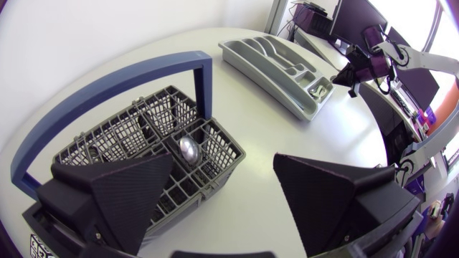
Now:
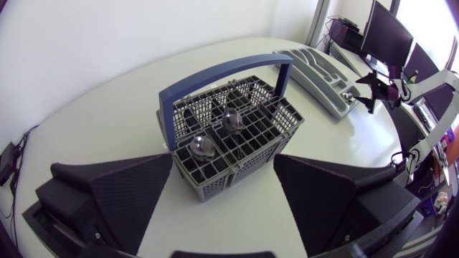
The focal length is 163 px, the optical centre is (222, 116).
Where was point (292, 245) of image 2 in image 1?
out of view
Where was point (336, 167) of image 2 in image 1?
on the gripper
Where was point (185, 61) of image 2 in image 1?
[116, 69]
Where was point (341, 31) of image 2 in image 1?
[307, 16]
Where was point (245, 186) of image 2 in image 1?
[178, 234]
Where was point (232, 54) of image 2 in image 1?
[172, 51]
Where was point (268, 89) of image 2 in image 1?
[190, 105]
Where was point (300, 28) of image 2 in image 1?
[258, 15]
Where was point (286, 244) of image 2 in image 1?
out of view
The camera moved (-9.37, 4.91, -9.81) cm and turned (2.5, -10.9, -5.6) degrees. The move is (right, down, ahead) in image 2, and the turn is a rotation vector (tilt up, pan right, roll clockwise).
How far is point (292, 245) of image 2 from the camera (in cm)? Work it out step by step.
Same point in image 1: out of view, so can't triangulate
Estimated depth: about 21.5 cm
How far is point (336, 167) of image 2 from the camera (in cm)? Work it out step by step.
Same point in image 1: it moves with the camera, so can't triangulate
Estimated depth: about 6.0 cm
